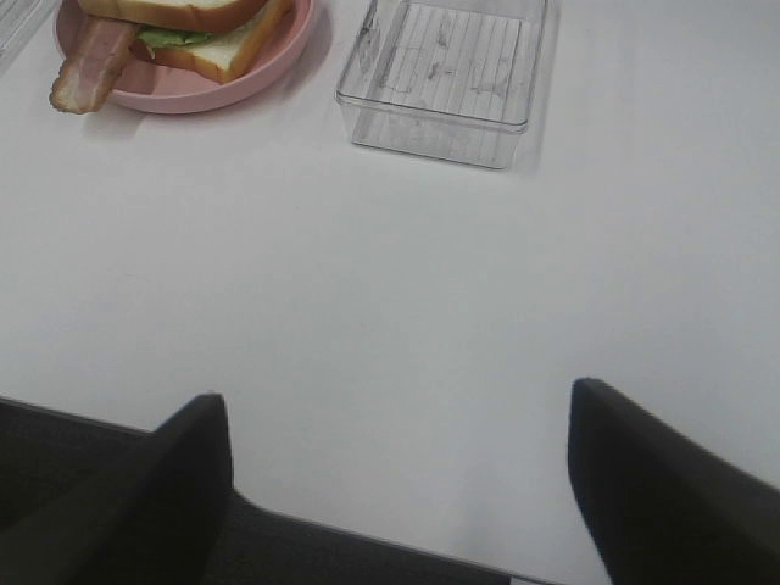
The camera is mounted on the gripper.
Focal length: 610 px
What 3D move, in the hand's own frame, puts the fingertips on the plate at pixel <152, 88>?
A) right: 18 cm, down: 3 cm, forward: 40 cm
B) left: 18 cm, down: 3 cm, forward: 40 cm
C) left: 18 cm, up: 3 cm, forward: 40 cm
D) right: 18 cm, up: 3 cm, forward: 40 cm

C

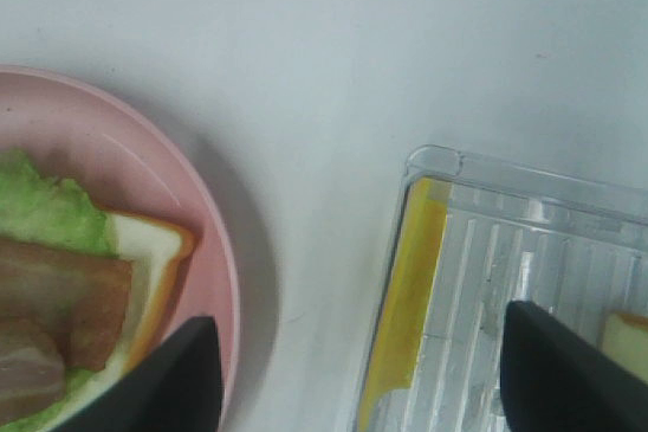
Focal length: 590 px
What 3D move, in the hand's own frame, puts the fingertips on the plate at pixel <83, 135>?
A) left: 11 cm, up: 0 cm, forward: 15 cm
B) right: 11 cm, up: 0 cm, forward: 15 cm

A

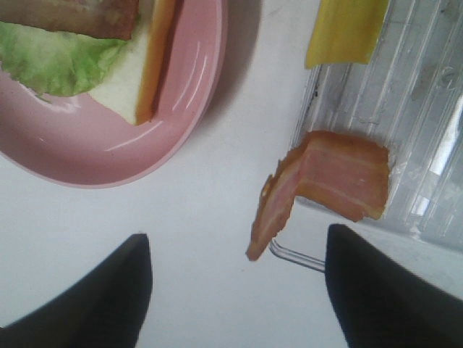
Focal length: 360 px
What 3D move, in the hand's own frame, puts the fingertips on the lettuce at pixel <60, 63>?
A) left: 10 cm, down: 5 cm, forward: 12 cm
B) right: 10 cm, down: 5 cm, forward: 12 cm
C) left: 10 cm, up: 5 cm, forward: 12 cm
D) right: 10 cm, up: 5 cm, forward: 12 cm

C

